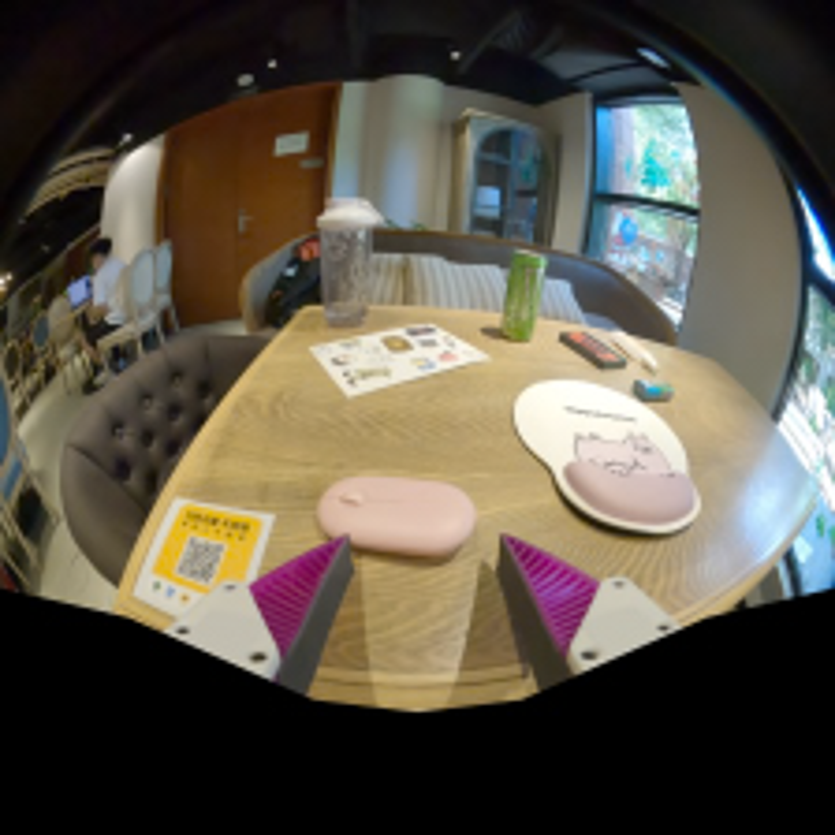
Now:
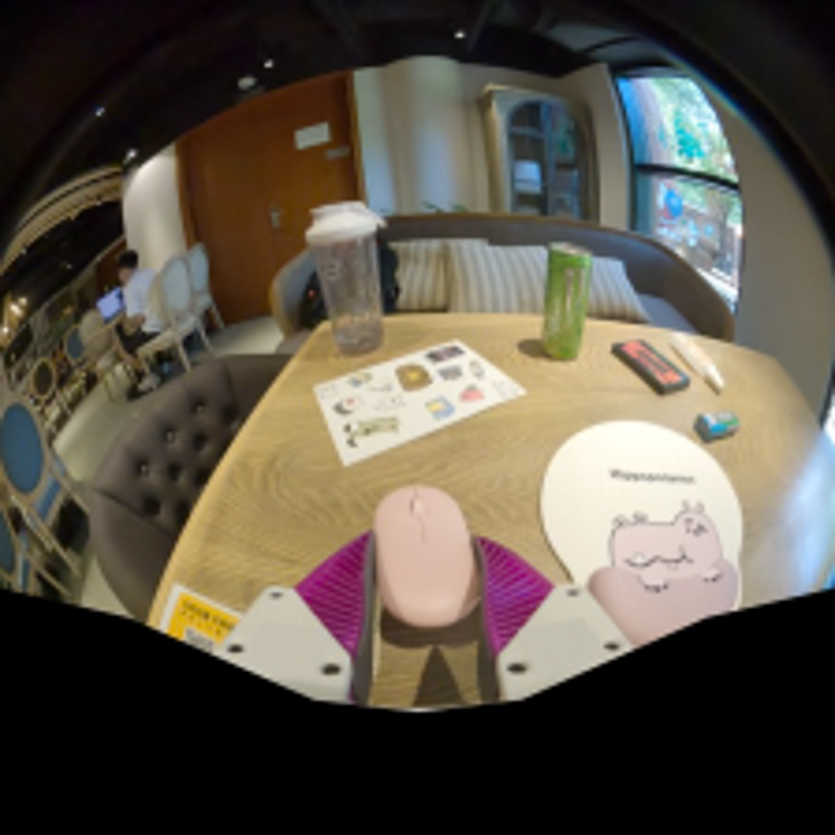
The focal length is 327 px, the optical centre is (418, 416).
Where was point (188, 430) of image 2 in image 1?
[164, 399]
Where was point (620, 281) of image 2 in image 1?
[567, 299]
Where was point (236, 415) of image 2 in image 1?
[211, 390]
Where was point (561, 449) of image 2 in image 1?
[523, 392]
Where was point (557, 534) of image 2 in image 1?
[531, 441]
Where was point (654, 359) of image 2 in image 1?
[595, 346]
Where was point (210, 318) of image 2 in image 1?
[166, 319]
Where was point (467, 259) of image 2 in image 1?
[427, 271]
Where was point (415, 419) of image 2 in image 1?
[404, 369]
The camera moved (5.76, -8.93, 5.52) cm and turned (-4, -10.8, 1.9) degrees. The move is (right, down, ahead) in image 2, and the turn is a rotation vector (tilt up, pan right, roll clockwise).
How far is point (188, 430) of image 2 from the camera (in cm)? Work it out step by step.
In image 1: (164, 399)
Lens distortion: too large to triangulate
Depth by eye: about 55.3 cm
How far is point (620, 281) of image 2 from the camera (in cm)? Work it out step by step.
In image 1: (567, 299)
Lens distortion: too large to triangulate
Depth by eye: about 103.5 cm
